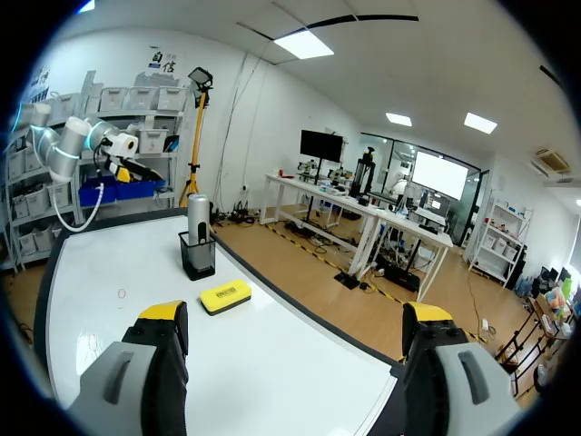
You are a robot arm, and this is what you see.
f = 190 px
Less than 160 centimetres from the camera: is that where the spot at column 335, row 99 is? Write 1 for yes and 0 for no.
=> 0
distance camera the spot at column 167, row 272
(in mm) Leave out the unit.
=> 391
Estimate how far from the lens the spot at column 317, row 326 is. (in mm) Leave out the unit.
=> 352
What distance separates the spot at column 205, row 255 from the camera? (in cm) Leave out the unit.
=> 41.0
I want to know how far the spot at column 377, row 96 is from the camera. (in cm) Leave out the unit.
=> 287.5
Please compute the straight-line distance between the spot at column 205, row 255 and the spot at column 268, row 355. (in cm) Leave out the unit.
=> 26.3
